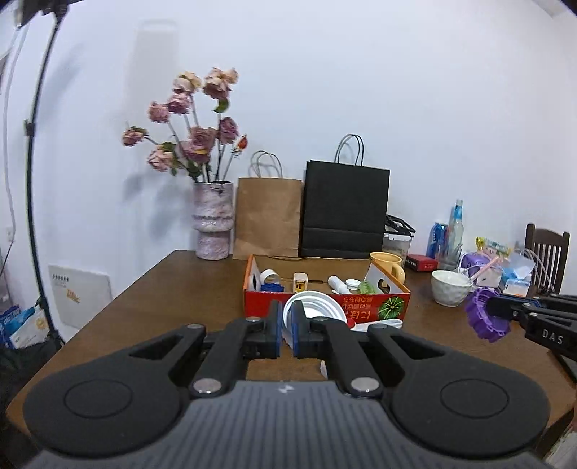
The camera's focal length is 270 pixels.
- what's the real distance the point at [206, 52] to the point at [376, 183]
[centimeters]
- 76 centimeters
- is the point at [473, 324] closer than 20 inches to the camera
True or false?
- True
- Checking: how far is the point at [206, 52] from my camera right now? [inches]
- 30 inches
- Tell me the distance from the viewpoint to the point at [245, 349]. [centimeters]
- 9 centimeters
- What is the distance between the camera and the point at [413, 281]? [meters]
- 0.78 meters
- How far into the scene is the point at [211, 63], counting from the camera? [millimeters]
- 784 millimeters
